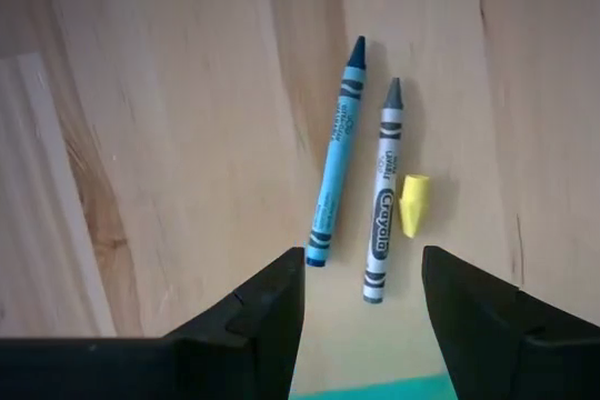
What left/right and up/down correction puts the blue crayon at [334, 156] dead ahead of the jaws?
10 millimeters left and 24 millimeters up
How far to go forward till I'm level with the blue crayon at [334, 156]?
44 millimeters
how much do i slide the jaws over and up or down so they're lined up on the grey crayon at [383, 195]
9 millimeters right and 9 millimeters up
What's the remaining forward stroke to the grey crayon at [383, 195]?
42 millimeters
